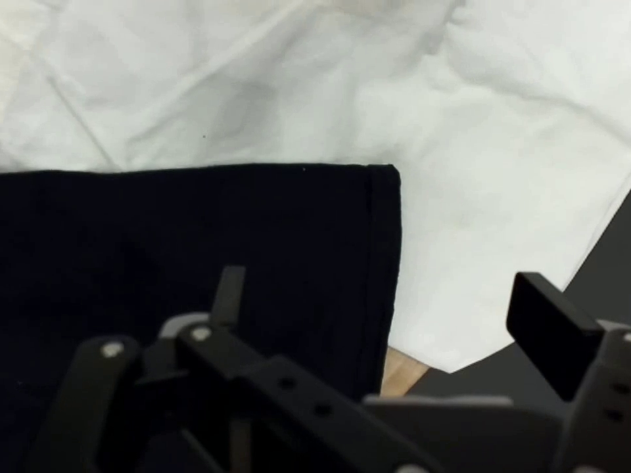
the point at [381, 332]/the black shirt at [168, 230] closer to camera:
The black shirt at [168, 230].
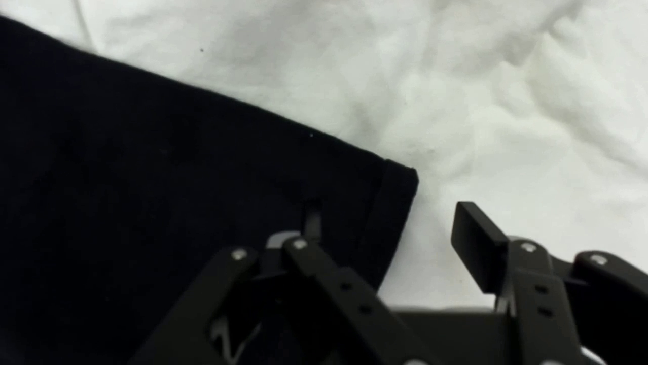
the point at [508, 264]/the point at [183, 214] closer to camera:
The point at [508, 264].
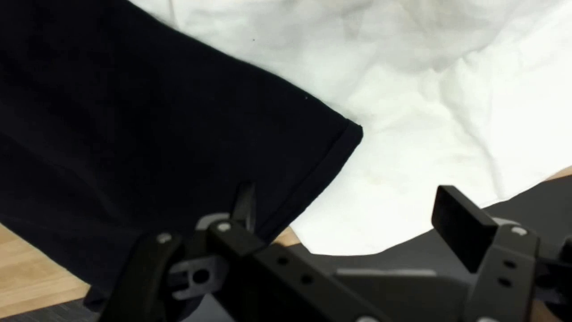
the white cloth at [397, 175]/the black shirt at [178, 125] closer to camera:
The black shirt.
